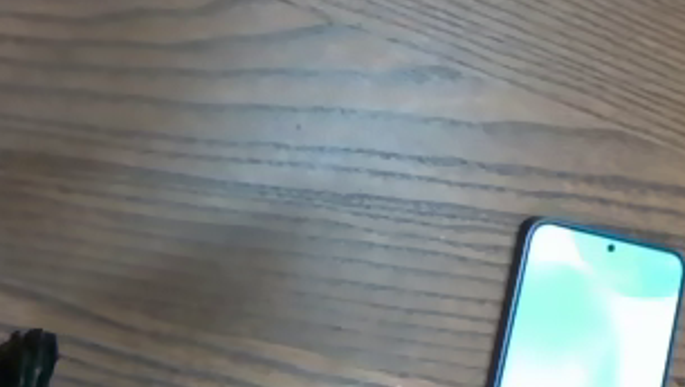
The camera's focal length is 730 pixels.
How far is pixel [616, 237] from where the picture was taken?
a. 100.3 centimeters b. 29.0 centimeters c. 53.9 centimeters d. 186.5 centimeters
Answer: b
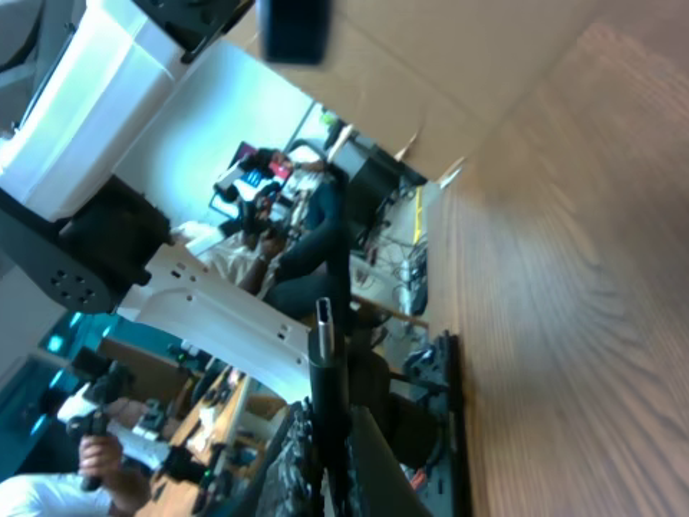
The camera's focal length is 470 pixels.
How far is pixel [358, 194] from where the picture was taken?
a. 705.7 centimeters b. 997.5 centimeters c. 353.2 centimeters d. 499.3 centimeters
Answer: c
